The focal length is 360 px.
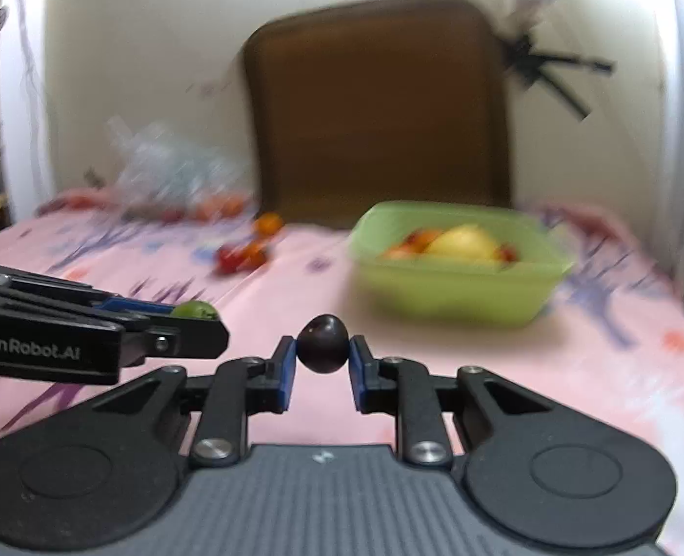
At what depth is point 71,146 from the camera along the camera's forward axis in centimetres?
64.6

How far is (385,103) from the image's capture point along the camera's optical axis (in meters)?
0.444

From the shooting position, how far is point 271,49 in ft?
1.478

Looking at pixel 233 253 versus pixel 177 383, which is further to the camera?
pixel 233 253

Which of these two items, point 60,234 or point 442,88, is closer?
point 442,88

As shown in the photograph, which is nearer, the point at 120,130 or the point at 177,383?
the point at 177,383

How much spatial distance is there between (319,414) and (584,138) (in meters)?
0.489

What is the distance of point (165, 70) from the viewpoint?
517 millimetres

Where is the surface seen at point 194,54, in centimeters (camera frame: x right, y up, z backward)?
(-24.5, 37.5, -49.3)

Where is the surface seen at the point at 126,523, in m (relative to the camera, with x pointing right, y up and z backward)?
(-0.028, -0.033, -0.034)

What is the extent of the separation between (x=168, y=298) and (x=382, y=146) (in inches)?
13.18

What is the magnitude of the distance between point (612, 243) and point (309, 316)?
0.416 meters

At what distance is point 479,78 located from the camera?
1.297 feet

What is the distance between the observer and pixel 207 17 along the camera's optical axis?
0.458 meters

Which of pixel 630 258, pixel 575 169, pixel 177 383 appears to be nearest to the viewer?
pixel 177 383

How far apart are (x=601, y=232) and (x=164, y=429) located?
0.532m

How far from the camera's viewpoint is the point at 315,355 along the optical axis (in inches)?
5.46

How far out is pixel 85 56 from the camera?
537mm

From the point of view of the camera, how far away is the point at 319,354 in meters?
0.138

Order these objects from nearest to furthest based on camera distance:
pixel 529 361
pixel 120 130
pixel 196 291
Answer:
pixel 529 361
pixel 196 291
pixel 120 130

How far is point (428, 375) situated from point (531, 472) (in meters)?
0.049

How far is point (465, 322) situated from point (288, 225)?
29.4cm

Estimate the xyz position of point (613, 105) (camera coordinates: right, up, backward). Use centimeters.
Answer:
(39.1, 23.3, -36.3)
